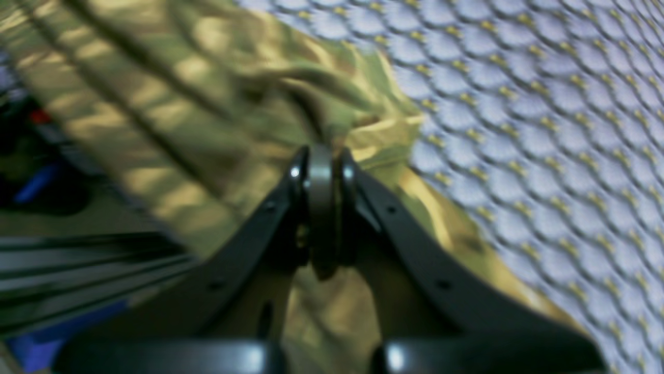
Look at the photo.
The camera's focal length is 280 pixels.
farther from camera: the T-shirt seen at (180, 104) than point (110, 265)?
no
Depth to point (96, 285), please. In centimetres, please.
The depth is 28 centimetres.
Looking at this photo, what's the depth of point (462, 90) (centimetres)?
Maybe 22 centimetres.
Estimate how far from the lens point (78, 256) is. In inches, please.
Point (78, 256) sits about 10 inches away.
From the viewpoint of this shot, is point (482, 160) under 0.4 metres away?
yes
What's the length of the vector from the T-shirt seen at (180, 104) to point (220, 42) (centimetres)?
About 6 centimetres apart.
